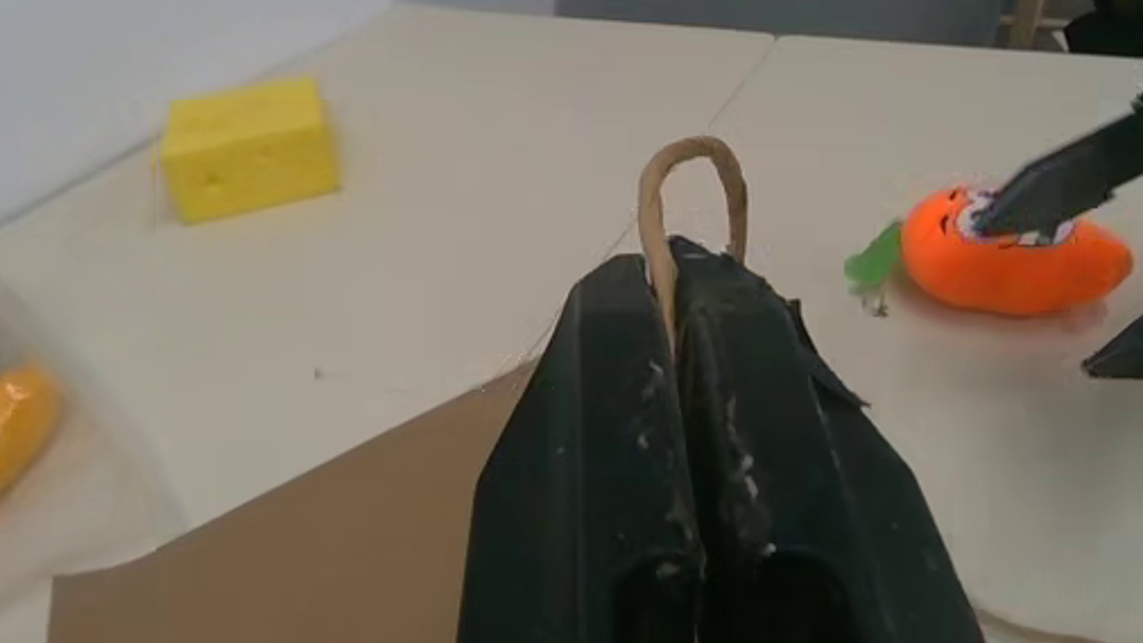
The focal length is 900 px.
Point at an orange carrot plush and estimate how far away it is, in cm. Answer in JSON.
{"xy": [1010, 275], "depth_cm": 37.1}
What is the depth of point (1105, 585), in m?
0.282
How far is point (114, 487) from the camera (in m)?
0.369
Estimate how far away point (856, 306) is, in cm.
41.8
